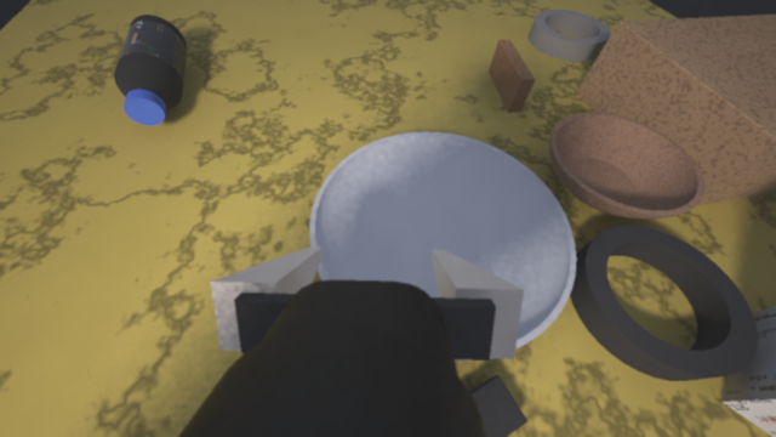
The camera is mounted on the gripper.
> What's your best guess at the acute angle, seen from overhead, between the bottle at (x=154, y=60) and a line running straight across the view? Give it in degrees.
roughly 72°
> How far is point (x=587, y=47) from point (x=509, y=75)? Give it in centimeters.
roughly 16.2 cm
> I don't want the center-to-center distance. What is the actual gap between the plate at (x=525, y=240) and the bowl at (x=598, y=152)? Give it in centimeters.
roughly 1.4 cm
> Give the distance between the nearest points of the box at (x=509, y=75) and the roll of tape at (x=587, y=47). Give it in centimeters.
roughly 9.3 cm
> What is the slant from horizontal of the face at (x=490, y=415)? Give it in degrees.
roughly 0°
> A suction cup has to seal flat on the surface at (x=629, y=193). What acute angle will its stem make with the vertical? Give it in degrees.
roughly 1°
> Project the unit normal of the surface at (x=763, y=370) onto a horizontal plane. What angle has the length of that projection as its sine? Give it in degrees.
roughly 90°
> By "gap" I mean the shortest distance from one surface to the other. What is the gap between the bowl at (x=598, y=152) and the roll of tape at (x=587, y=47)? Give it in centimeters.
roughly 17.4 cm
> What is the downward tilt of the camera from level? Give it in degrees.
roughly 56°
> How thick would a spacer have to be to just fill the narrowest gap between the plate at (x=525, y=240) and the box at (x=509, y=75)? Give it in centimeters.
roughly 9.2 cm
